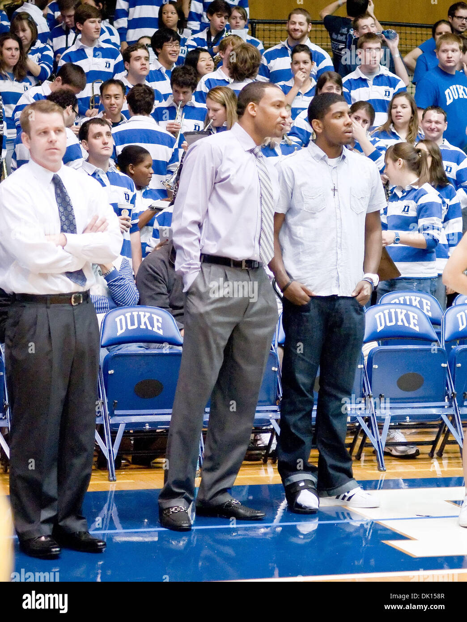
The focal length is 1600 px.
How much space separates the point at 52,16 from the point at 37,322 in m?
13.8

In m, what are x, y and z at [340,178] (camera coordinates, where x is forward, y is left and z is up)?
(8.47, -0.56, 0.70)

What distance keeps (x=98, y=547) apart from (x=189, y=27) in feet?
49.6

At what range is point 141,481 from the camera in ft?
32.2

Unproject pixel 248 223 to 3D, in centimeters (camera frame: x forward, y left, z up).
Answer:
(786, -7, 43)

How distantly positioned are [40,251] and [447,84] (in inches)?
510

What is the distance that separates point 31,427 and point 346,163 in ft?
8.74

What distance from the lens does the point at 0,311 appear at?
33.1ft

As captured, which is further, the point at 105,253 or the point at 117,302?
the point at 117,302

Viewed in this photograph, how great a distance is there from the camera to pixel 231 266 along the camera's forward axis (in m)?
7.81

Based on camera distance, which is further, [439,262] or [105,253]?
[439,262]

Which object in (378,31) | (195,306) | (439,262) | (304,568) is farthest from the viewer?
(378,31)

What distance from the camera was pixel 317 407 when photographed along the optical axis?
861 centimetres

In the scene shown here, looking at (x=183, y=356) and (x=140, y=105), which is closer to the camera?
(x=183, y=356)

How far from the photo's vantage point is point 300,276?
8.34m

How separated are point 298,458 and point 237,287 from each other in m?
1.15

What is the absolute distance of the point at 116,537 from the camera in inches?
291

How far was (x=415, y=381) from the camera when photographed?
11.0 m

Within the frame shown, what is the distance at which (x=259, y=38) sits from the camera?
22.8 meters

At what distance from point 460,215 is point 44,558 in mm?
8477

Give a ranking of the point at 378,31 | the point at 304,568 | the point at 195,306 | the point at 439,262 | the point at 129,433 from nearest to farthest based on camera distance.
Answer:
the point at 304,568
the point at 195,306
the point at 129,433
the point at 439,262
the point at 378,31

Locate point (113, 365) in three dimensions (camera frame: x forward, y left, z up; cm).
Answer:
(1005, 75, -34)

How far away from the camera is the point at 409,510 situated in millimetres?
8398
